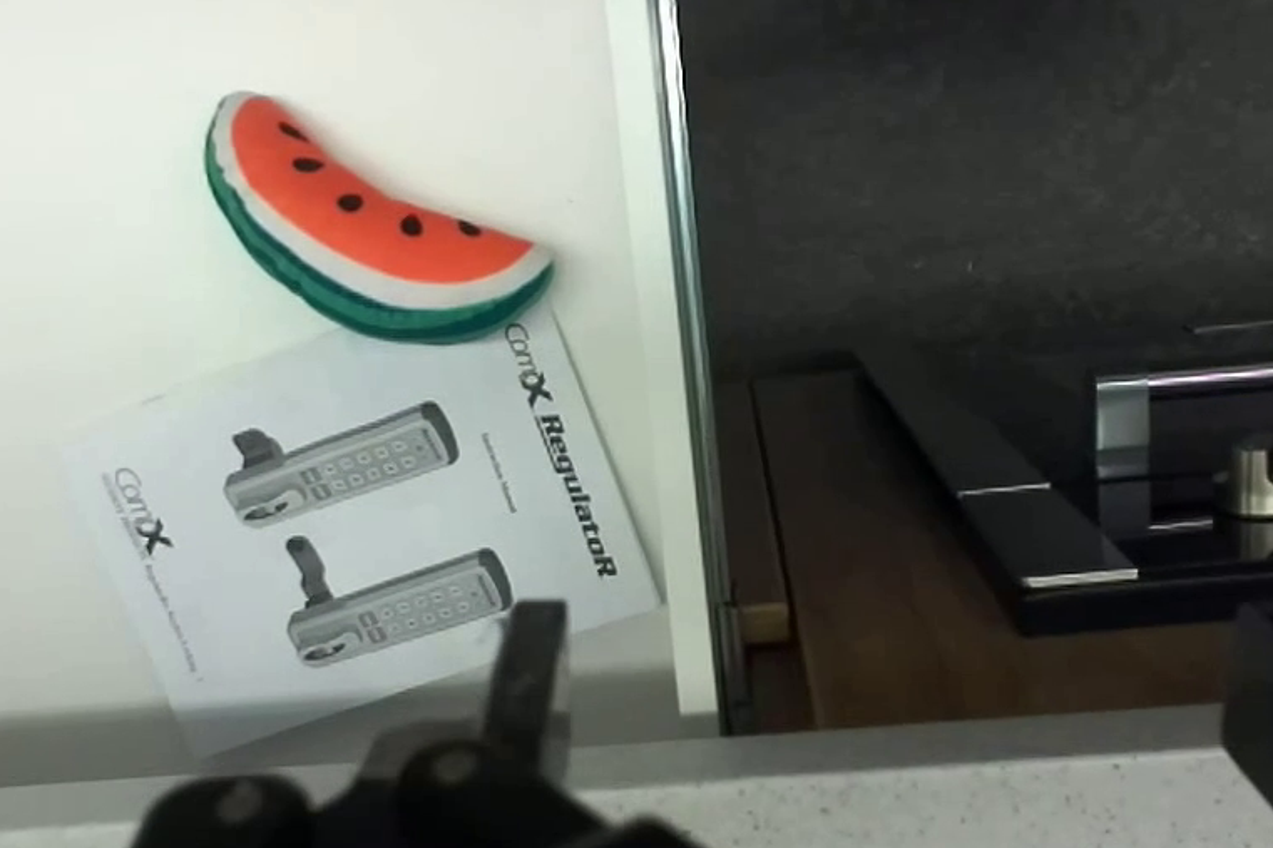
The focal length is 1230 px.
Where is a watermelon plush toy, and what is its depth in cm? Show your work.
Location: (417, 275)
Opposite edges: (206, 157), (507, 322)
Apparent size = sqrt((507 - 206)**2 + (322 - 157)**2) = 343 px
Actual size ~ 12.4 cm
Depth = focal length * actual size / apparent size = 1230 * 12.4 / 343 = 44.5 cm
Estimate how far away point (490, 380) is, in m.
0.486
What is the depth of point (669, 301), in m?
0.384
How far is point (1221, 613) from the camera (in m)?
0.477
